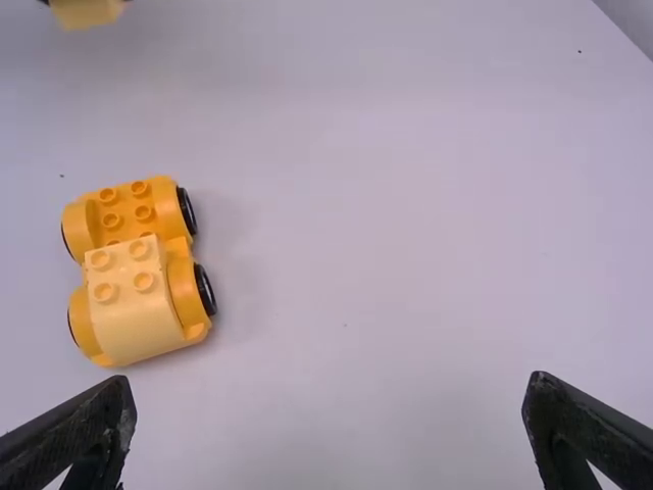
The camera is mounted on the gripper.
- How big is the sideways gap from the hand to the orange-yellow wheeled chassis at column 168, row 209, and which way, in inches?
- 3 inches to the left
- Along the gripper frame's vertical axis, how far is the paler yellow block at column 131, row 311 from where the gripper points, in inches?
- 1 inch down
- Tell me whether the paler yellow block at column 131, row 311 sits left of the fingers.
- yes
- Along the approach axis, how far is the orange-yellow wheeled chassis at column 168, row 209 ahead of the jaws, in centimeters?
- 12 centimeters
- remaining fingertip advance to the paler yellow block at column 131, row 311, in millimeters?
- 69 millimeters
